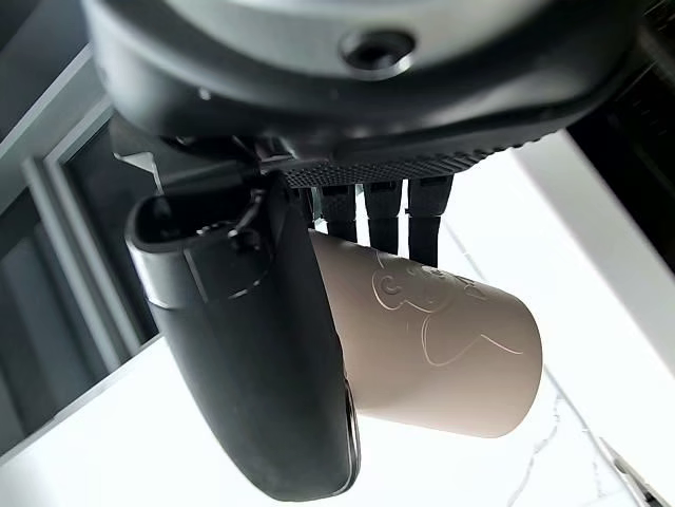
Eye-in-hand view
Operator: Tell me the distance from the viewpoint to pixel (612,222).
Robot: 22.1 cm
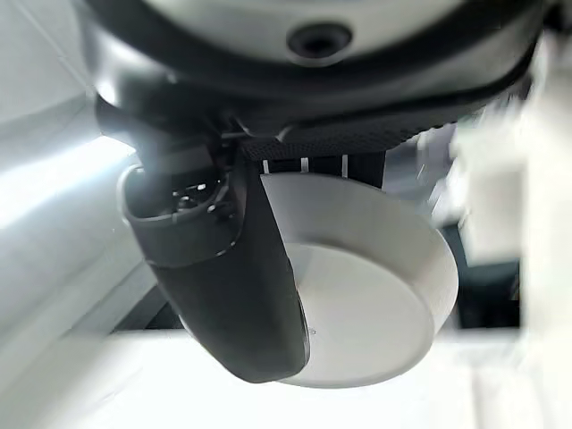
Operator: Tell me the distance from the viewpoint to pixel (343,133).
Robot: 6.2 cm
